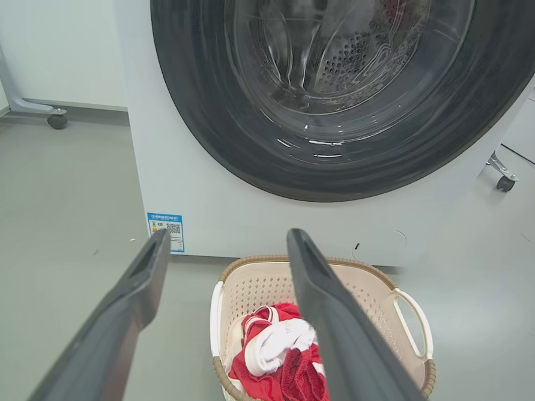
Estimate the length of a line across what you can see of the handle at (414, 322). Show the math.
Real size ~ 10.5 cm
Edge pixels: (399, 289), (431, 358)
Size in pixels = sqrt((431 - 399)**2 + (358 - 289)**2) = 76 px
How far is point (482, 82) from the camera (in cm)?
37.6
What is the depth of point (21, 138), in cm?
104.2
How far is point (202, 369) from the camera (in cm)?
49.5
